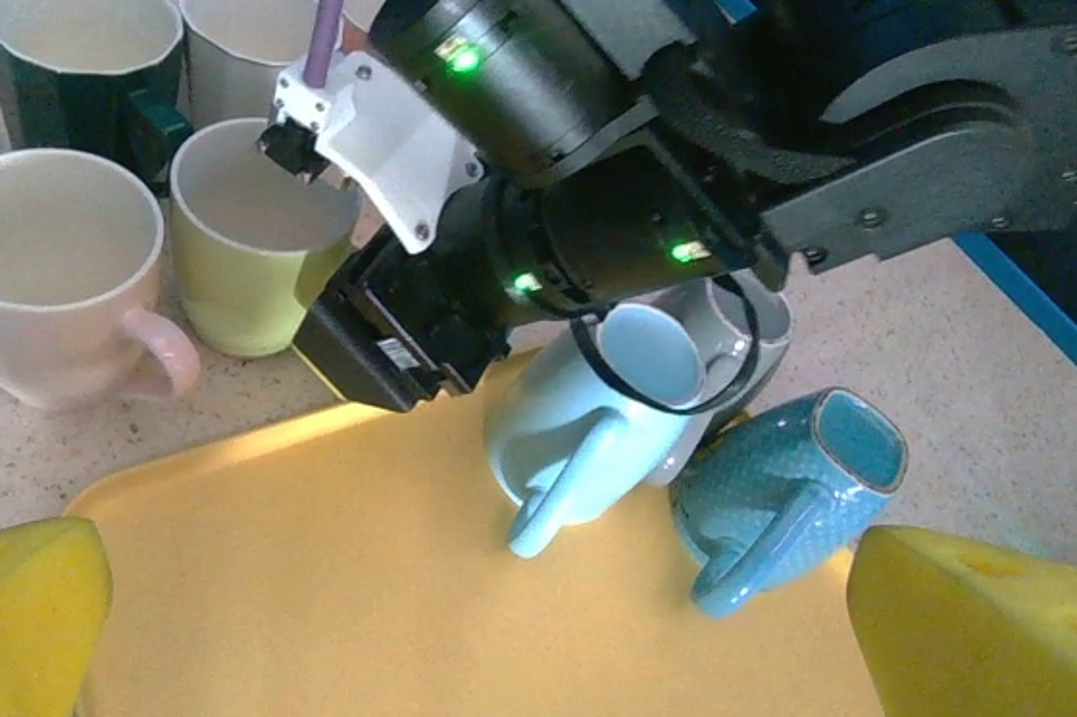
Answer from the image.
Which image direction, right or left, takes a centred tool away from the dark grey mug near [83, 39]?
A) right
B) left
A
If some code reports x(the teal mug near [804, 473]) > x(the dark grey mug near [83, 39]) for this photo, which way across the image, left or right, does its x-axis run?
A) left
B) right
B
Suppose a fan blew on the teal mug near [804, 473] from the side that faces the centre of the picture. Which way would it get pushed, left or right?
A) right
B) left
A
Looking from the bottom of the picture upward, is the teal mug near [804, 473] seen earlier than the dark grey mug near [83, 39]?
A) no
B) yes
B
